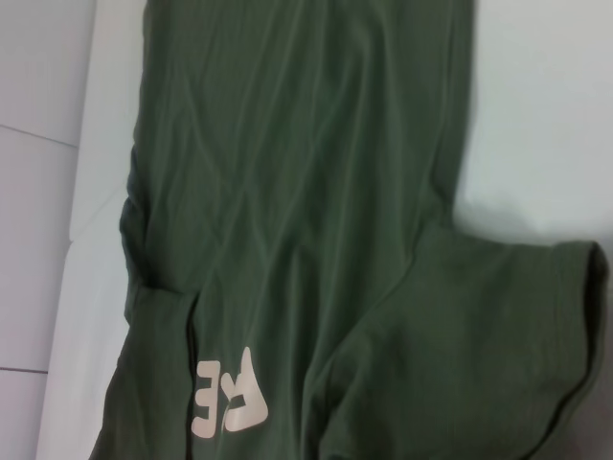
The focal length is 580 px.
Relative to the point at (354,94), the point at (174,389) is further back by 10.9 cm.
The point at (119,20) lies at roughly 93.0 cm from the camera.
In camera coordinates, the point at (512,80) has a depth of 25.0 cm.
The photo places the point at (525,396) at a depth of 20.9 cm.
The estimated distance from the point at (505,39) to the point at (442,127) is 4.6 cm.
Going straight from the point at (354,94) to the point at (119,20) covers 72.2 cm.
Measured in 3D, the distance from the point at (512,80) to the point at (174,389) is 33.3 cm.
